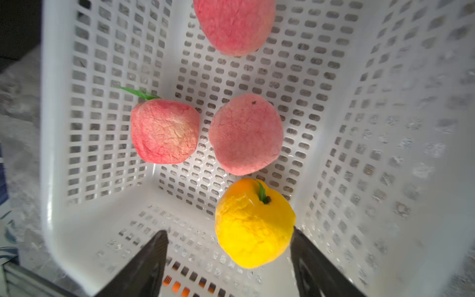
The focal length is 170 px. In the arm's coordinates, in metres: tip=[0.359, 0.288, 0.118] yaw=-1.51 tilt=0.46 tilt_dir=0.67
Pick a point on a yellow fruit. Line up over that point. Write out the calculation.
Yellow fruit: at (254, 223)
Spot straight below the gripper: (246, 205)
Error right in the image ≈ 0.007 m
Error up in the image ≈ -0.012 m
Image right, in the arm's axes = (cos(yaw), sin(yaw)) = (cos(-1.51), sin(-1.51)) = (0.061, -0.998)
Image up, in the arm's axes = (-sin(yaw), cos(yaw)) = (0.998, 0.061)
Move = error right × image right + error up × image up = 0.007 × (0.061, -0.998) + (-0.012) × (0.998, 0.061) = (-0.012, -0.008) m
New position = tip + move = (0.359, 0.288) + (-0.012, -0.008) = (0.347, 0.280) m
Length of the move = √((-0.012)² + (-0.008)²) = 0.014 m
Lined up before the move (within 0.02 m)? 0.014 < 0.02, so yes
